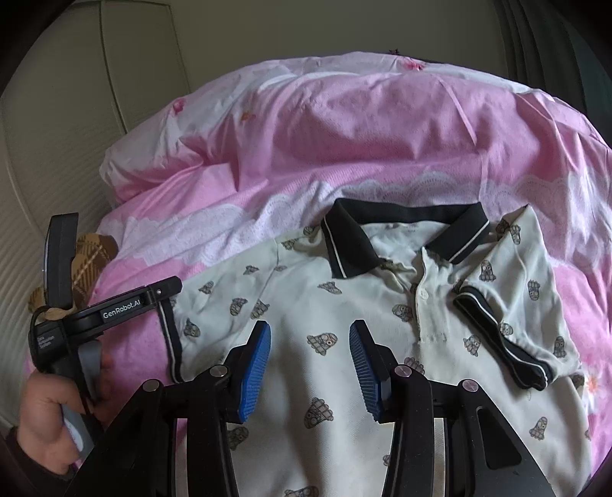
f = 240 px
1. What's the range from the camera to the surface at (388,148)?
0.279 m.
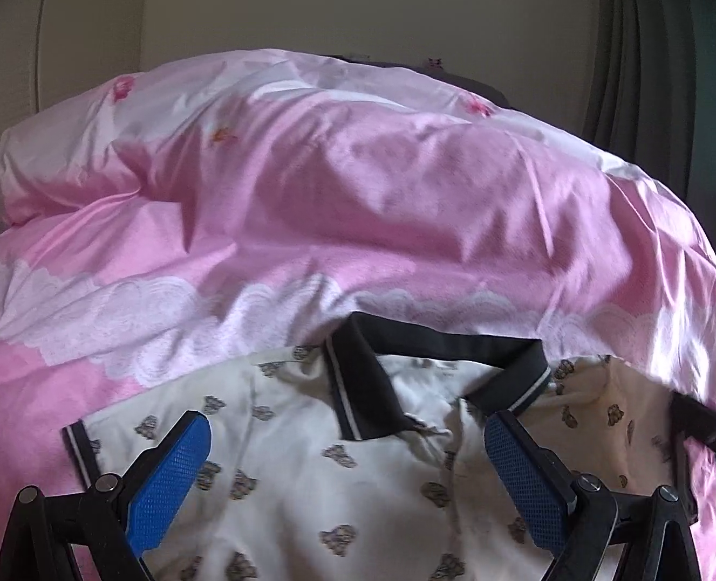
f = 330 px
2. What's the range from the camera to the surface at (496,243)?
0.296 m.
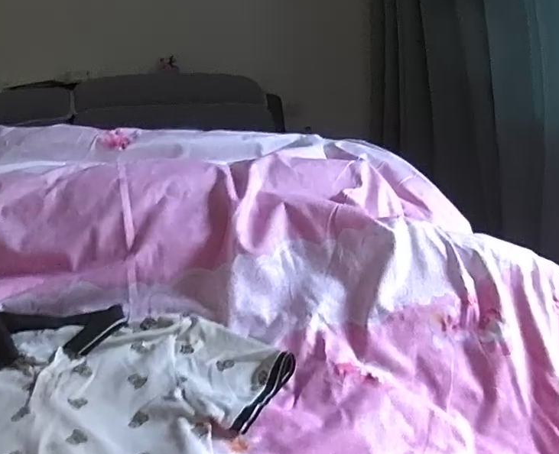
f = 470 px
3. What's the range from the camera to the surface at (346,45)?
2.596 m.
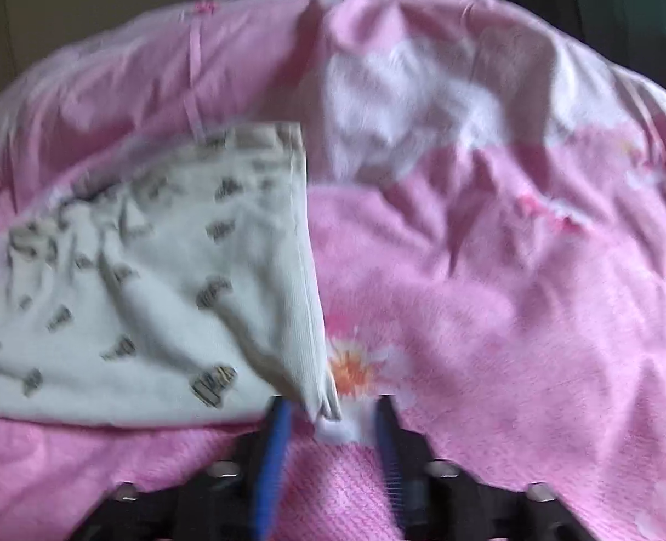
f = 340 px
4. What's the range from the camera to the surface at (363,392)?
0.137 m.
